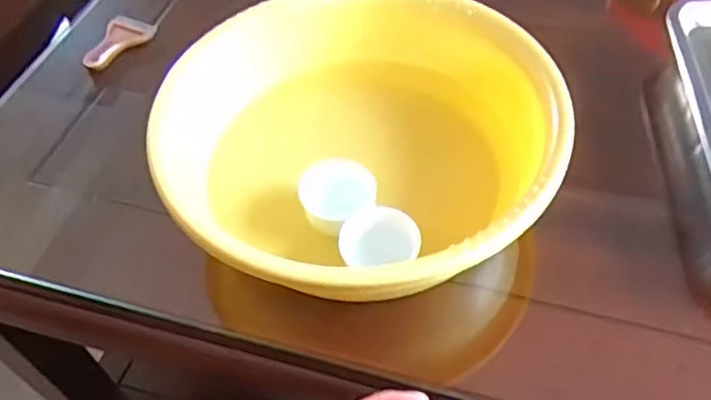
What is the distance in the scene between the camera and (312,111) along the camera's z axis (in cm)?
54.3

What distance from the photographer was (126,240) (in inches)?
27.82

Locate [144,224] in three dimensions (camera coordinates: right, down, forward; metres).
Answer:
(-0.225, 0.026, 0.718)

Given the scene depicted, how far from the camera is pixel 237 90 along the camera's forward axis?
528 mm

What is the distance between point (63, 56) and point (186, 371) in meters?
0.445

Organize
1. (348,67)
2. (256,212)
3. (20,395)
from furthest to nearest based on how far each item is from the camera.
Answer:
(20,395), (348,67), (256,212)

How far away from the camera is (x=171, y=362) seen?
0.883 metres

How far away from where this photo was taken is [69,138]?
0.629 meters

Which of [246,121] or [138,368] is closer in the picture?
[246,121]

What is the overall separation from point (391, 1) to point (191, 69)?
175 mm

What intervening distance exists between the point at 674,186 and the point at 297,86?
343 millimetres

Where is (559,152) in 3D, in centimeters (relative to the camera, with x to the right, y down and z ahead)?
(13.9, -3.2, 44.8)

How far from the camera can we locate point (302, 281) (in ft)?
1.397

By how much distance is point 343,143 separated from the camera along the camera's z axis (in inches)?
21.32

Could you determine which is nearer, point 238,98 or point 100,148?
point 238,98

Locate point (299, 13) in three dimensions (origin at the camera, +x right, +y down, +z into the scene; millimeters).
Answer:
(-47, -156, 557)

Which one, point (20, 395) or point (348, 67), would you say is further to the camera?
point (20, 395)

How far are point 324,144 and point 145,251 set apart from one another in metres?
0.290

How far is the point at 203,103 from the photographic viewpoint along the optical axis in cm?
51.5

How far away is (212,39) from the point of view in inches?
21.04

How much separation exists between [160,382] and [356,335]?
0.464m

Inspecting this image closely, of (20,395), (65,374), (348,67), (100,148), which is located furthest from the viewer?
(20,395)

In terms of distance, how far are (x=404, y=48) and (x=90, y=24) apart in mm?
357
